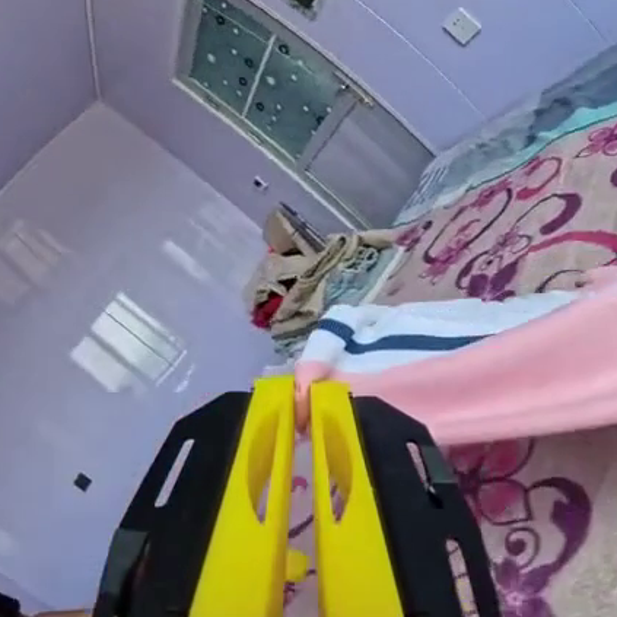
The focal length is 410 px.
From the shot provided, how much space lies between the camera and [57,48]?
2.323 m

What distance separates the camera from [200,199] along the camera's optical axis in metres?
3.377

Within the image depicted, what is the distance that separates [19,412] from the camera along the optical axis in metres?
2.659

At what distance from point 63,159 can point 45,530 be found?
10.052 ft

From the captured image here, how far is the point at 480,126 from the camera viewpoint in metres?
1.588

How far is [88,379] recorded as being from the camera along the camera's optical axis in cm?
288.3

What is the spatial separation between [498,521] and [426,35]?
1703 mm

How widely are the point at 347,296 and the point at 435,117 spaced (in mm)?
1126

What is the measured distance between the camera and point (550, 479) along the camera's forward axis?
1.012ft

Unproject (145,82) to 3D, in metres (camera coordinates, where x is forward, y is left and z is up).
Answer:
(2.711, 1.164, 1.707)

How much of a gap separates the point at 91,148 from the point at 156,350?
6.100 ft

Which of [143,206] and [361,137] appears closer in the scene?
[361,137]

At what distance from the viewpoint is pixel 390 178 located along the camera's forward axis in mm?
2210

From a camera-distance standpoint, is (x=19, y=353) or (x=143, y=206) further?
(x=143, y=206)

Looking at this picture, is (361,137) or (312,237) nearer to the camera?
(361,137)

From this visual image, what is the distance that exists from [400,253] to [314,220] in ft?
5.966

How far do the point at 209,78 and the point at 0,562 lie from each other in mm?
3913

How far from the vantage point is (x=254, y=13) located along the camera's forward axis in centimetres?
179.1

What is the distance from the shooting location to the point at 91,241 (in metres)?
3.067

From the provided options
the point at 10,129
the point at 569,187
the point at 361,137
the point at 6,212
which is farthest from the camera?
the point at 6,212

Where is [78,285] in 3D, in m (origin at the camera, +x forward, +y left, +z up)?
(2.985, 1.816, 0.241)

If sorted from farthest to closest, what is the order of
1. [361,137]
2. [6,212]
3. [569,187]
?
[6,212]
[361,137]
[569,187]

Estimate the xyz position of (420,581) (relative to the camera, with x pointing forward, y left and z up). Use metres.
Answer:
(0.058, -0.020, -0.045)
